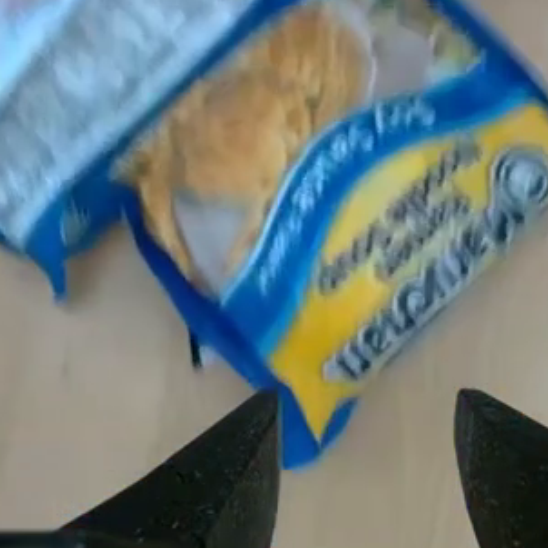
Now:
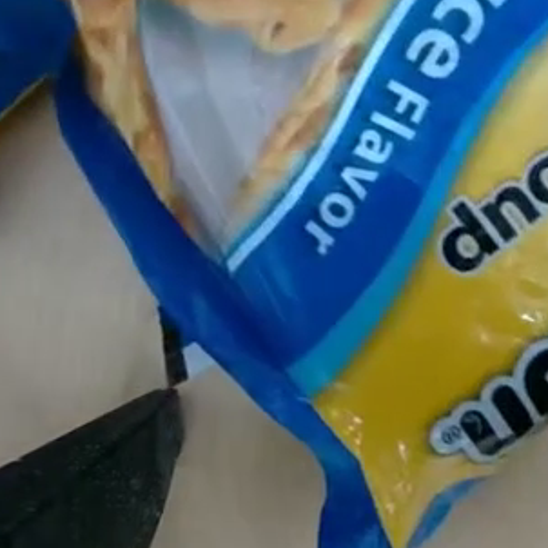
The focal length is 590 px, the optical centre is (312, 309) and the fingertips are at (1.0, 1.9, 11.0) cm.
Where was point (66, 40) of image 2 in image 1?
[137, 210]
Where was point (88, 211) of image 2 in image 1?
[139, 288]
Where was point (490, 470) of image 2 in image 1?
[357, 390]
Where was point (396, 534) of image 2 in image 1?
[316, 429]
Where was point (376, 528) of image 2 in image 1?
[304, 423]
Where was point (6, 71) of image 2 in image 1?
[97, 223]
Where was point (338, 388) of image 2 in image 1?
[276, 354]
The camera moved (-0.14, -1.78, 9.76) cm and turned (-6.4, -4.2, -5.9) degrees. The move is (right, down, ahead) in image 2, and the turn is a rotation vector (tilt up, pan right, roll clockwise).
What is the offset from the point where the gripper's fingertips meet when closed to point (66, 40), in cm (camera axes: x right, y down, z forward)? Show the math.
In image 1: (137, 210)
Lens distortion: small
Without the rotation = (137, 210) rotated by (6.4, 4.2, 5.9) degrees = (194, 128)
Disparity in x = 194 - 66 = 128 px
Pixels from centre = 194 - 312 = -118 px
Depth = (focal length * move right - pixels from centre * move ahead) / disparity = (590 * (-0.14) - (-118) * 9.76) / 128 = (-82.6 - (-1151.68)) / 128 = 1069.08 / 128 = 8.4 cm
Right of the camera = (x - centre x) * depth / focal length = (66 - 312) * 8.4 / 590 = -3.5 cm
Down from the camera = (y - centre y) * depth / focal length = (40 - 309) * 8.4 / 590 = -3.8 cm
From the fingertips = (right, down, depth) - fingertips = (-3.5, -3.8, 8.4) - (1.0, 1.9, 11.0) = (-4.5, -5.7, -2.6) cm
Between the fingers? no
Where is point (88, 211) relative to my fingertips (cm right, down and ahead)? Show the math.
In image 1: (139, 288)
Lens distortion: small
Without the rotation = (139, 288) rotated by (6.4, 4.2, 5.9) degrees = (190, 207)
Disparity in x = 190 - 88 = 102 px
Pixels from centre = 190 - 312 = -122 px
Depth = (focal length * move right - pixels from centre * move ahead) / disparity = (590 * (-0.14) - (-122) * 9.76) / 102 = (-82.6 - (-1190.72)) / 102 = 1108.12 / 102 = 10.9 cm
Right of the camera = (x - centre x) * depth / focal length = (88 - 312) * 10.9 / 590 = -4.1 cm
Down from the camera = (y - centre y) * depth / focal length = (211 - 309) * 10.9 / 590 = -1.8 cm
From the fingertips = (right, down, depth) - fingertips = (-4.1, -1.8, 10.9) - (1.0, 1.9, 11.0) = (-5.1, -3.7, -0.1) cm
Between the fingers? no
